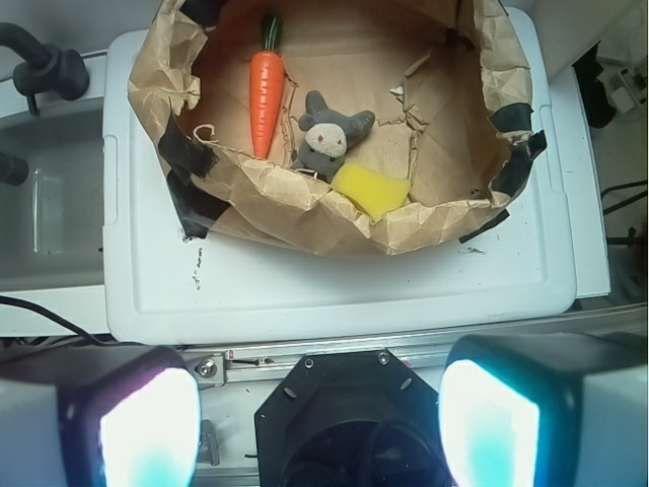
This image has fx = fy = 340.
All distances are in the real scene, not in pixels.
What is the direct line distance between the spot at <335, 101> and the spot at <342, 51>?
Approx. 5.3 cm
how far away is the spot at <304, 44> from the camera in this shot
Approx. 30.8 cm
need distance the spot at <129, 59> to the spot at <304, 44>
Approx. 17.7 cm
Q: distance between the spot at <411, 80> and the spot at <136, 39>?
Approx. 27.7 cm
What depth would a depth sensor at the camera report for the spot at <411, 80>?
Approx. 30.3 cm
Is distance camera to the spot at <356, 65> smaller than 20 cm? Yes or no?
No
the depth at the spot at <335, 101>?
Approx. 30.5 cm
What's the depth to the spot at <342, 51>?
Approx. 31.0 cm
